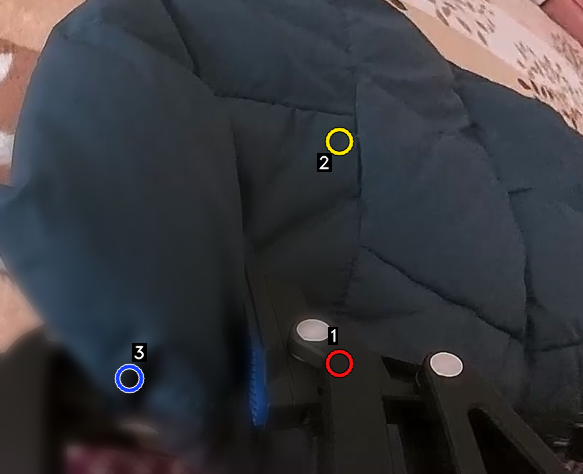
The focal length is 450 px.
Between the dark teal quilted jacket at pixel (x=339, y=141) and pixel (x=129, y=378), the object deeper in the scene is the dark teal quilted jacket at pixel (x=339, y=141).
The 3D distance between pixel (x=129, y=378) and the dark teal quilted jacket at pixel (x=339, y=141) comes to 5.4 inches.
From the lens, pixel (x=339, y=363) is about 3.1 inches away.
